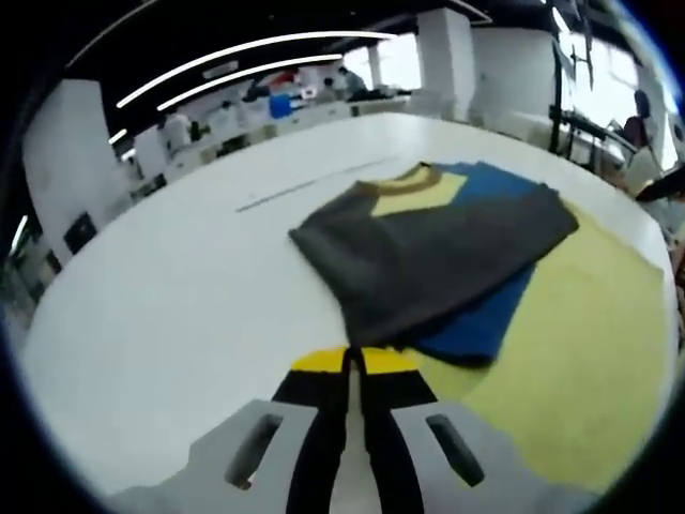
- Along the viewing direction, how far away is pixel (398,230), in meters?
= 0.202
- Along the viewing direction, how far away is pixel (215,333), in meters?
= 0.144
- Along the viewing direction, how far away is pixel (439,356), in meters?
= 0.111
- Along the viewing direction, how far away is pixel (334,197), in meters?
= 0.283
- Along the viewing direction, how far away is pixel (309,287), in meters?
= 0.171
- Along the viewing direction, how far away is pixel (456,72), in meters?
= 2.730
